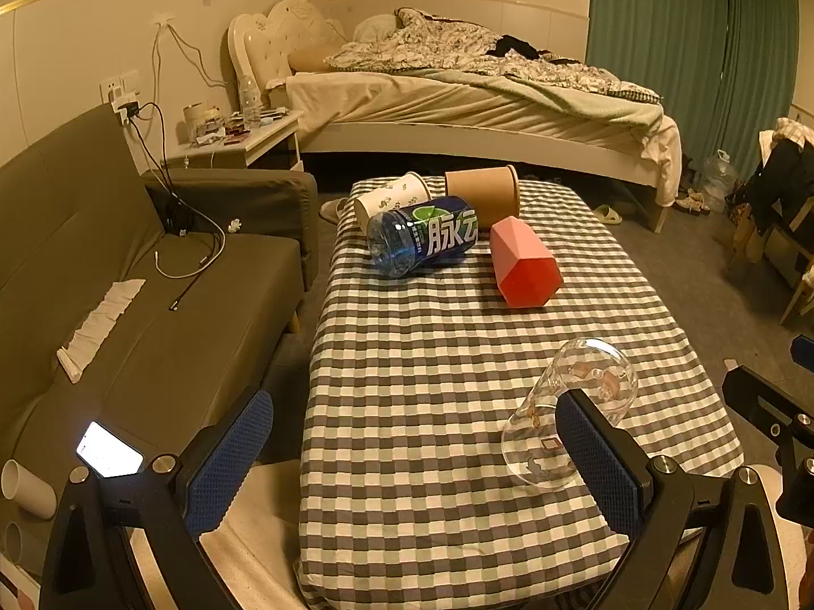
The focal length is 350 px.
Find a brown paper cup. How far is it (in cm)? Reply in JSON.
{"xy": [482, 193], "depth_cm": 40.3}
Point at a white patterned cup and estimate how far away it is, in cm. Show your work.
Location: (392, 199)
Endpoints: (356, 218), (423, 181)
Span in the image = √((423 - 356)² + (218 - 181)²) = 77 px
Physical span ≈ 9.1 cm
Distance = focal length · physical span / span in the image = 350 · 9.1 / 77 = 41.4 cm
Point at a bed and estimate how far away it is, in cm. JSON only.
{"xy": [453, 91], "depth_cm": 124.3}
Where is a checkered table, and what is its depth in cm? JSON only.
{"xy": [426, 385], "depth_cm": 27.4}
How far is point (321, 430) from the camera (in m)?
0.24
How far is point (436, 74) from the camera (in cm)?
124.9
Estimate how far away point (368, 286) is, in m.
0.36
